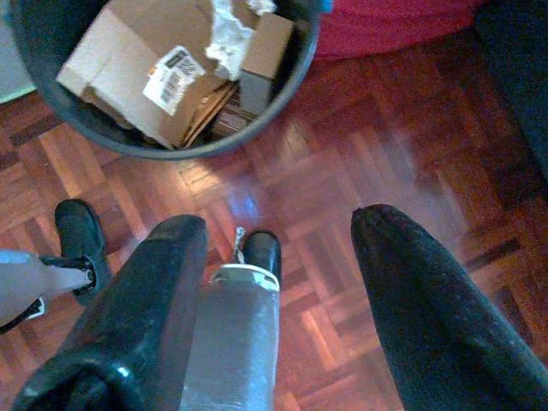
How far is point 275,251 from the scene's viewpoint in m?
0.606

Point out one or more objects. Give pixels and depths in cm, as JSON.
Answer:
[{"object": "parquet floor", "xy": [369, 162], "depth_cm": 63.7}]

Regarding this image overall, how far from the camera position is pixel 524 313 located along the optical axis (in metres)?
0.645

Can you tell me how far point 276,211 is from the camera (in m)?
0.641

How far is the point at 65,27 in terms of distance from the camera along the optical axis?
412 mm

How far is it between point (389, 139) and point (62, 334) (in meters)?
0.698

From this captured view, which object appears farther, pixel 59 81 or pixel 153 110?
pixel 153 110

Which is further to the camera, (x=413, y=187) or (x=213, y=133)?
(x=413, y=187)

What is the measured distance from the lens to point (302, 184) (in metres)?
0.639

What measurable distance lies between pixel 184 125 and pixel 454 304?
50.8cm

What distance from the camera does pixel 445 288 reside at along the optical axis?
0.062 meters

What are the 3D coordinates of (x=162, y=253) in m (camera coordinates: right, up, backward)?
(-0.022, -0.010, -0.070)

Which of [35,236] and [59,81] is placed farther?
[35,236]

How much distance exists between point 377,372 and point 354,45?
0.581 m

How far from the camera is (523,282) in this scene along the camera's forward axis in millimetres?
642

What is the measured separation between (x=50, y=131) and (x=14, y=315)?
35.7 cm

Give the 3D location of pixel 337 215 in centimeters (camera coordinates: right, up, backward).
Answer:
(12.0, -2.4, -64.1)

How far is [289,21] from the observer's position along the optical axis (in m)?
0.433
